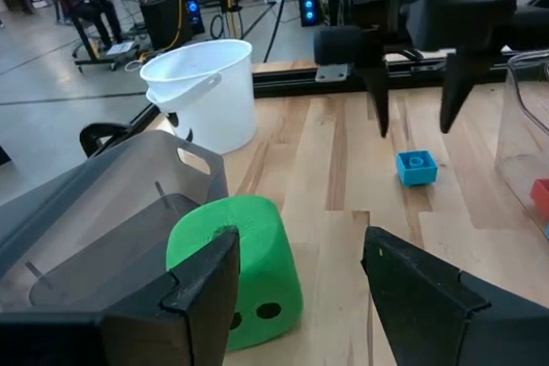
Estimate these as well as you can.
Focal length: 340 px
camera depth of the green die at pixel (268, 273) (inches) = 7.8
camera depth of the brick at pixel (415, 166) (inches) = 13.1
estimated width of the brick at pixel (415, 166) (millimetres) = 37
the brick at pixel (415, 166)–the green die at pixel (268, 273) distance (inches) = 8.3
